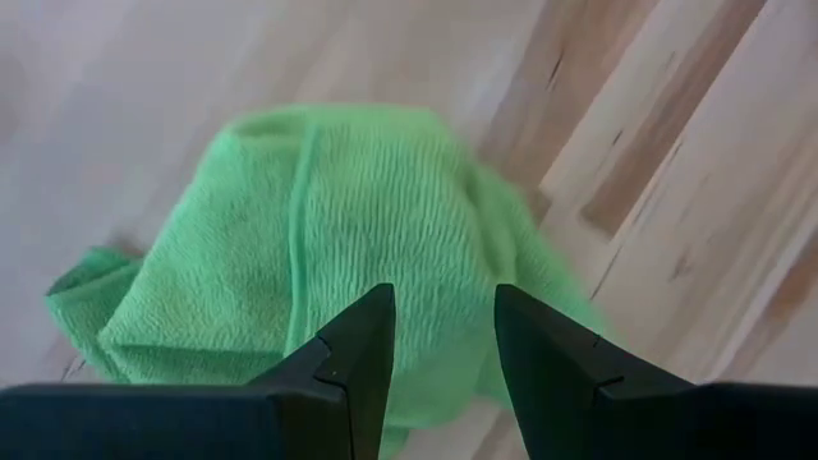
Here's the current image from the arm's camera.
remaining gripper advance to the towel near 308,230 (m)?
Roughly 0.025 meters.

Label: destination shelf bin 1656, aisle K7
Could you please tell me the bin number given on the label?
The bin number on the label is 1656.

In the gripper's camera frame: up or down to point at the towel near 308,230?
Up.

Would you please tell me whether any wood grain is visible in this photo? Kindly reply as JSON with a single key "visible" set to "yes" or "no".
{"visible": "yes"}

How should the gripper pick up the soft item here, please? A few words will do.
Pinch a raised fold gently.

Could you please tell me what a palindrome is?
A palindrome is a word or phrase that reads the same forwards and backwards, such as "level".

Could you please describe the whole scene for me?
A crumpled green cloth lies on a light wooden surface with darker brown streaks in its grain. Two black gripper fingers reach in from the bottom of the view, close to the cloth.

